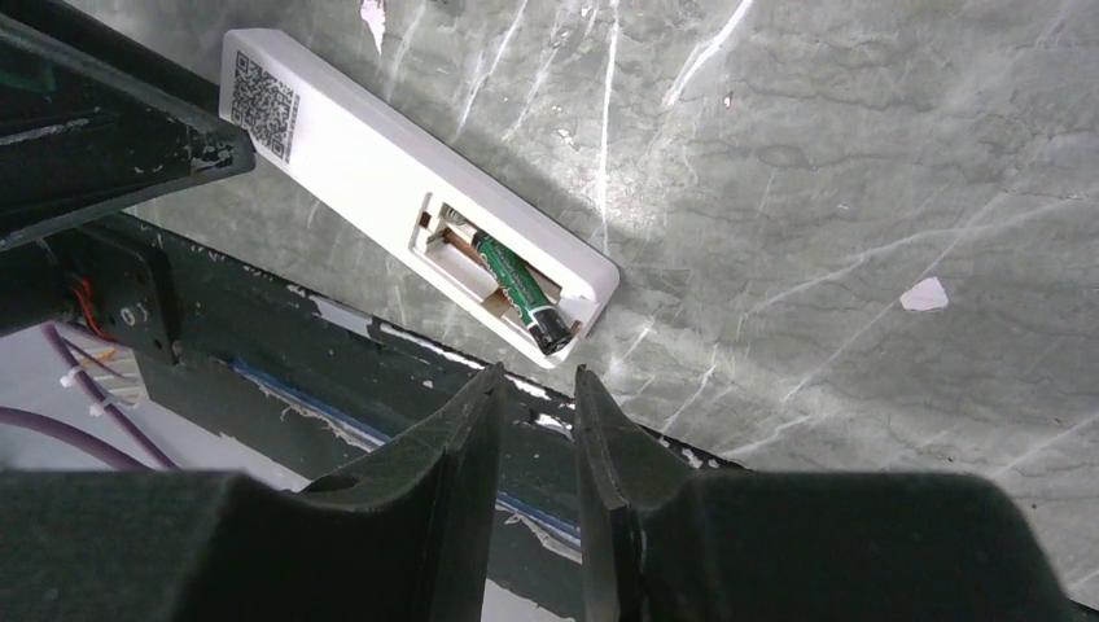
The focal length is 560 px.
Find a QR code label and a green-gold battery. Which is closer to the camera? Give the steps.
QR code label: at (265, 100), depth ≈ 18.1 cm
Green-gold battery: at (539, 316), depth ≈ 15.9 cm
Compare the depths: 15.9 < 18.1
Answer: green-gold battery
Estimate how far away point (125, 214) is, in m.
0.286
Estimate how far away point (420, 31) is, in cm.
17.1
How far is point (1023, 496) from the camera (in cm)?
14.7
